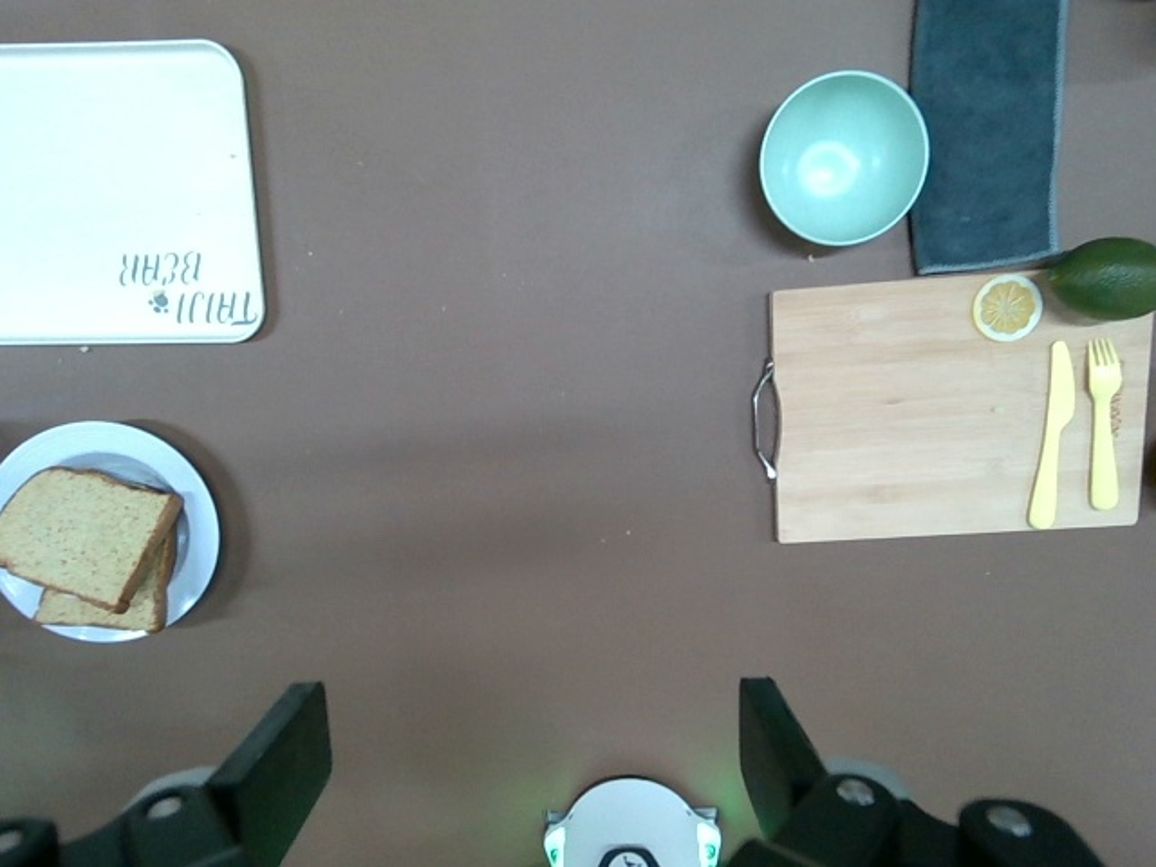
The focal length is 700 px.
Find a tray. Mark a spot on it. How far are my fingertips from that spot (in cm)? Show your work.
Where the fingertips would meet: pixel (536, 690), depth ≈ 16.4 cm
Tray: pixel (118, 190), depth ≈ 64.6 cm
Forward = object depth − fingertip depth = 64.6 − 16.4 = 48.2 cm
Right of the fingertips ≈ -42.3 cm
Down from the fingertips ≈ -29.0 cm
Total distance = √(forward² + right² + down²) = √(48.2² + (-42.3)² + (-29.0)²) = 70.4 cm
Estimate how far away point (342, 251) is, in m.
0.646
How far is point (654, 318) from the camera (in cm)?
64.0
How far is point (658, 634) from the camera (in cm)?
69.7
